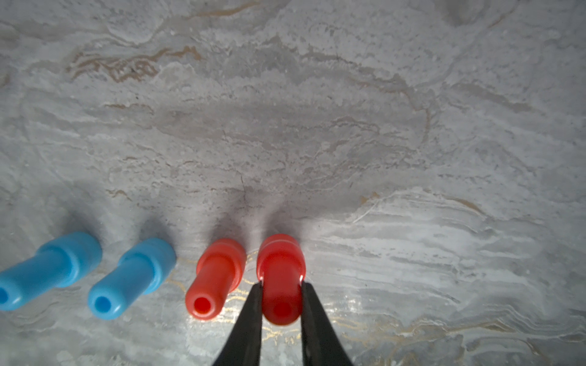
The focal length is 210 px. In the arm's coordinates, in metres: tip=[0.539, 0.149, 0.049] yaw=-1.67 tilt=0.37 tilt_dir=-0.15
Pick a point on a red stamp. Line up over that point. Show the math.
Red stamp: pixel (280, 263)
Going straight down, the gripper lands at: (285, 296)
Error right in the image ≈ -0.002 m
Error up in the image ≈ 0.014 m
Image right, in the arm's axes = (cos(yaw), sin(yaw)) = (cos(-1.67), sin(-1.67)) = (-0.099, -0.995)
Image up, in the arm's axes = (-sin(yaw), cos(yaw)) = (0.995, -0.099)
Move = error right * image right + error up * image up = -0.002 * (-0.099, -0.995) + 0.014 * (0.995, -0.099) = (0.014, 0.001) m
New position = tip + move = (0.539, 0.149) + (0.014, 0.001) = (0.553, 0.150) m
Distance to move = sqrt(0.014^2 + 0.001^2) = 0.014 m
Lined up before the move (within 0.02 m)? 0.014 < 0.02, so yes
